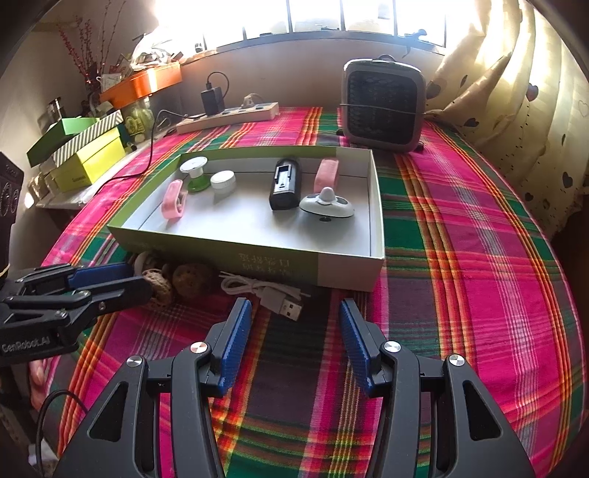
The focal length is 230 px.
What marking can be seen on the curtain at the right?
The curtain has dark heart shapes on it.

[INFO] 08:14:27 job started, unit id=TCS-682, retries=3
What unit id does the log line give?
TCS-682

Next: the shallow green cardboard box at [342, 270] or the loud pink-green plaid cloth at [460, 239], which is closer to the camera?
That's the shallow green cardboard box.

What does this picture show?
A robot's grippers reach over a table with a bright checked cloth, where an open shallow box holds a few small items and a white USB cable lies in front of it.

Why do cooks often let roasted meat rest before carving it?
Resting helps the meat keep more of its juices when it is cut.

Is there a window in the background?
Yes, there is.

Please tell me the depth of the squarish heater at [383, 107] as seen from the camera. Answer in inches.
9.4 inches or so.

